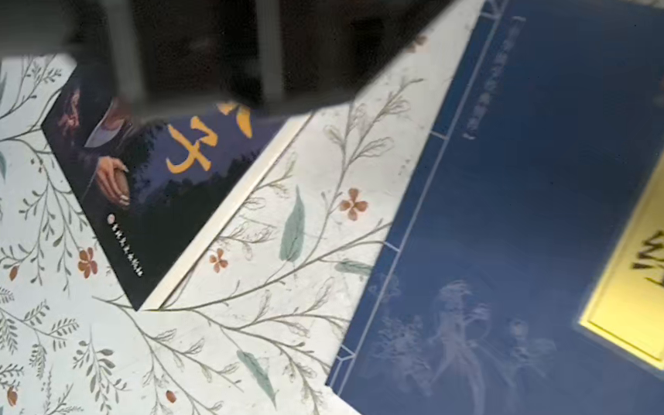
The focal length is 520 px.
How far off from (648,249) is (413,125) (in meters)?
0.108

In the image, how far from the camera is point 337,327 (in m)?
0.249

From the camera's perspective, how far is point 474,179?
0.219 meters

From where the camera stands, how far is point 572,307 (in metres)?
0.193

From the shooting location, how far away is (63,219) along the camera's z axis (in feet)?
1.193

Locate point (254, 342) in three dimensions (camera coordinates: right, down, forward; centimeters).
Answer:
(-3.9, 6.6, 27.2)

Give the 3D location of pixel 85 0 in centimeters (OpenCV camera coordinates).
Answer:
(-3.6, -2.8, 8.4)

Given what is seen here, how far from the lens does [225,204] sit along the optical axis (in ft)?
0.953

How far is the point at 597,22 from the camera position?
199mm

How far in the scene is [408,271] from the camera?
23.0 centimetres

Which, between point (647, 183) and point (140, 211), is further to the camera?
point (140, 211)

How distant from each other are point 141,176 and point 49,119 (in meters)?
0.102

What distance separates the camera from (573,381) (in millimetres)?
189

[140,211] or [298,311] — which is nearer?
[298,311]

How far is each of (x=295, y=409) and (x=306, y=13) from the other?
8.26 inches

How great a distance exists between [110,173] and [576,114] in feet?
0.893

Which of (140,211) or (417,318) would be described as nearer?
(417,318)

